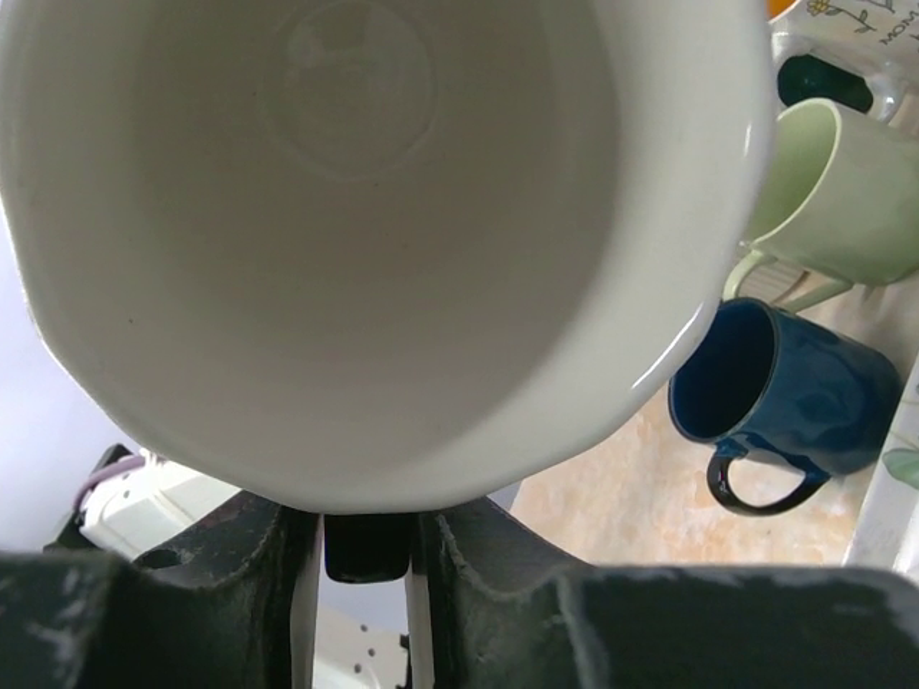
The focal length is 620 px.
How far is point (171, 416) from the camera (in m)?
0.081
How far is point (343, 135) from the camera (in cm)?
11.1
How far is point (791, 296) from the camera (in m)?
0.437
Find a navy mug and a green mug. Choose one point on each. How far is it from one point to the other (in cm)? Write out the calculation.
Navy mug: at (786, 394), depth ≈ 31.9 cm
Green mug: at (866, 194), depth ≈ 32.5 cm
Difference across the image ≈ 11.5 cm
Depth difference = 32.5 - 31.9 = 0.6 cm
Straight-line distance = √(difference across the image² + depth difference²) = √(11.5² + 0.6²) = 11.5 cm
